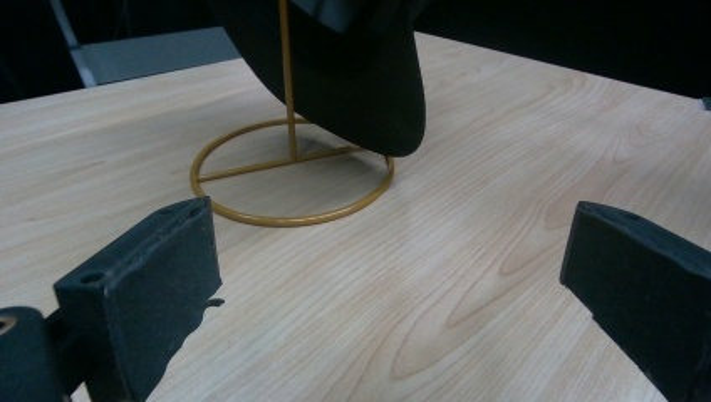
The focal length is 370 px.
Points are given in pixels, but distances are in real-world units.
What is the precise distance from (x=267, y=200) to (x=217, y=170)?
6.1cm

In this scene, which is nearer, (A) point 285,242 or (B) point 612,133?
(A) point 285,242

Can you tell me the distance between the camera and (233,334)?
0.17 meters

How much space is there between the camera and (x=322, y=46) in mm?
222

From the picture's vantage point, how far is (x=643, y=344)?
0.226 feet

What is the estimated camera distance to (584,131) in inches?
14.05

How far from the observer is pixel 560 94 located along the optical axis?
437 millimetres

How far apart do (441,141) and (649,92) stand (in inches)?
12.49

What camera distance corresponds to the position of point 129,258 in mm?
63

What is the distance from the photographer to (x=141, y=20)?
1.68m

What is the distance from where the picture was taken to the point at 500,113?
38.8 cm

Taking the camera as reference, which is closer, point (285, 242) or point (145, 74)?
point (285, 242)

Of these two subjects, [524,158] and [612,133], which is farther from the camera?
[612,133]

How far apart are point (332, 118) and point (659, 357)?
0.763ft

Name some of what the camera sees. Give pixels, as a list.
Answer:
- gold wire stand [294,159]

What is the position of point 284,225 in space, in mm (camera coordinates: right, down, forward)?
(-46, 15, 234)

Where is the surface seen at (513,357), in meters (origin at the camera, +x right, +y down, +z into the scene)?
(0.072, 0.071, 0.165)

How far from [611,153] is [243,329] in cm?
33.5
